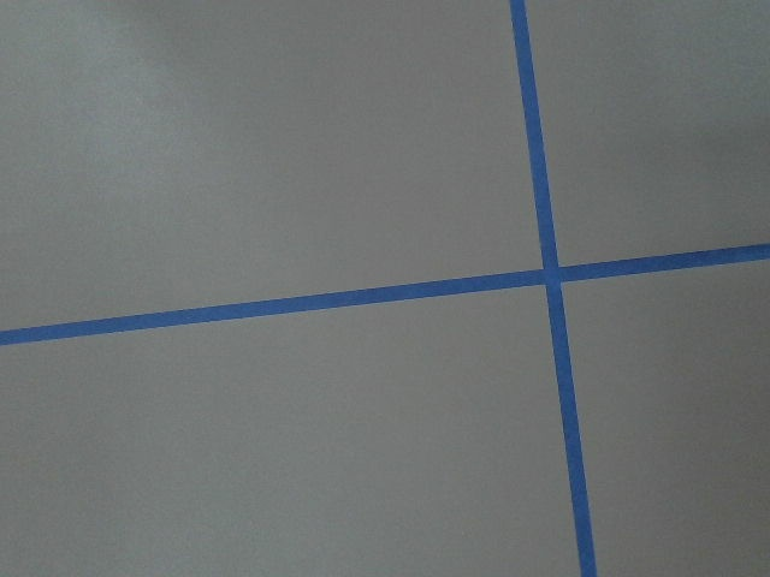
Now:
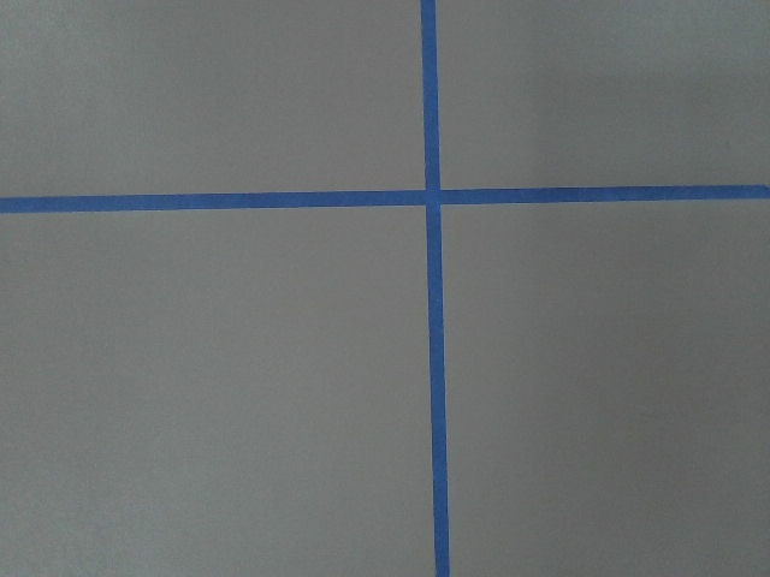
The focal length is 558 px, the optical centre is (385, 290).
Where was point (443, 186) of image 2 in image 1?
[562, 264]
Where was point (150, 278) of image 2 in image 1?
[279, 379]
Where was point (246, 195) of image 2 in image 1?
[364, 291]
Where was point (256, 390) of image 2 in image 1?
[389, 485]
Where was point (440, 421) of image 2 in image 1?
[584, 510]
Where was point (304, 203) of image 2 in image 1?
[422, 294]
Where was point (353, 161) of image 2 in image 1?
[466, 248]
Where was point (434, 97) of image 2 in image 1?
[543, 176]
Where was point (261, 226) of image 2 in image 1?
[381, 320]
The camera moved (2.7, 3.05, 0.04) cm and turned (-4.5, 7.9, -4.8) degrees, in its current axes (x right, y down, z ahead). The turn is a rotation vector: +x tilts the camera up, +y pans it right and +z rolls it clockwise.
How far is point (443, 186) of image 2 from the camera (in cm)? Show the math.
Same point in image 1: (562, 264)
Lens distortion: small
Corrected for the turn = (562, 264) rotated by (4.5, -7.9, 4.8) degrees = (484, 233)
Disparity in y = 233 - 186 = 47 px
Pixels from centre = 233 - 290 = -57 px
Depth = (focal length * move down - pixels from centre * move ahead) / disparity = (558 * 3.05 - (-57) * 0.04) / 47 = (1701.9 - (-2.28)) / 47 = 1704.18 / 47 = 36.3 cm
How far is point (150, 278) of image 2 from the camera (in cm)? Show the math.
Same point in image 1: (279, 379)
Lens distortion: small
Corrected for the turn = (279, 379) rotated by (4.5, -7.9, 4.8) degrees = (192, 324)
Disparity in y = 324 - 278 = 46 px
Pixels from centre = 324 - 290 = 34 px
Depth = (focal length * move down - pixels from centre * move ahead) / disparity = (558 * 3.05 - 34 * 0.04) / 46 = (1701.9 - 1.36) / 46 = 1700.54 / 46 = 37.0 cm
